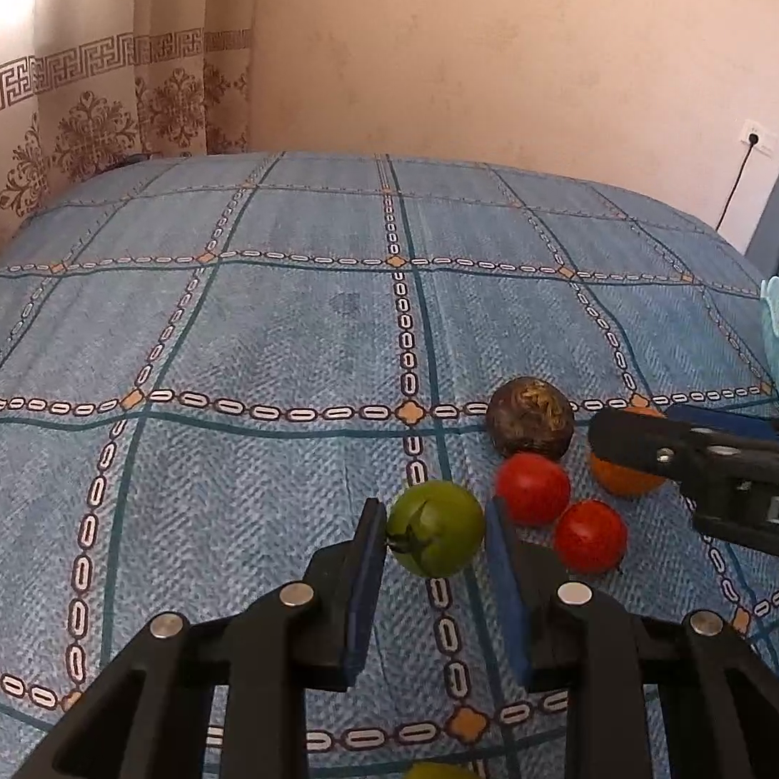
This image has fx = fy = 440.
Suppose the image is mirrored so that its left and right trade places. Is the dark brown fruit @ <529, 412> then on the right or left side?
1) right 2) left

2

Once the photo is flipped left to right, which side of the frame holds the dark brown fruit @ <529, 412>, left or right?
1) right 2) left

2

